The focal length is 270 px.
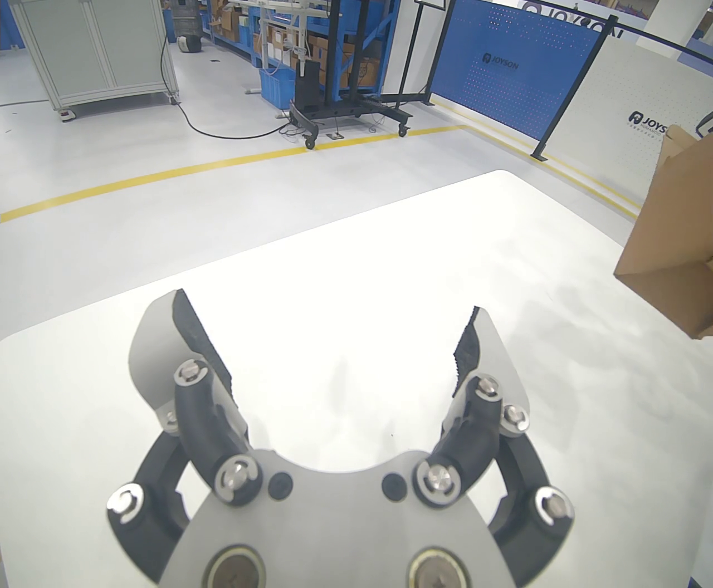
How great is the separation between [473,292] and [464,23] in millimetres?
3699

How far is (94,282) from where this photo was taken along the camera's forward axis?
1012 mm

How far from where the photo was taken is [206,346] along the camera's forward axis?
0.095m

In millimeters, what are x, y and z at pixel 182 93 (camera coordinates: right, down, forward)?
(-1526, -1993, 2441)

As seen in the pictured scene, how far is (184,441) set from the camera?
0.226 ft

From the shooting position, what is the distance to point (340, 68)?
2.220 m

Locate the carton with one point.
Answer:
(669, 234)

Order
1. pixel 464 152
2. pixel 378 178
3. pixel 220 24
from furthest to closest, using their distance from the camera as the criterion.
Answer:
1. pixel 220 24
2. pixel 464 152
3. pixel 378 178

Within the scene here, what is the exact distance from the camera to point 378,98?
2643 mm

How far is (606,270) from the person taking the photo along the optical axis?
0.480 meters

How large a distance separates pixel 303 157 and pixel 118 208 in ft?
3.884

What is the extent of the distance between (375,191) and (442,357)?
1.605 metres

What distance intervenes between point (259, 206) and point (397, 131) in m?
1.781

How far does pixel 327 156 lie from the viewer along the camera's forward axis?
6.341ft

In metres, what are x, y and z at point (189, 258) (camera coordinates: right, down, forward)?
(-0.665, -0.182, 1.158)

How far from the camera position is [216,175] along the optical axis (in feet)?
5.242

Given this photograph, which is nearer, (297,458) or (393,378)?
(297,458)

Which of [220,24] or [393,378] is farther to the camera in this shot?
[220,24]
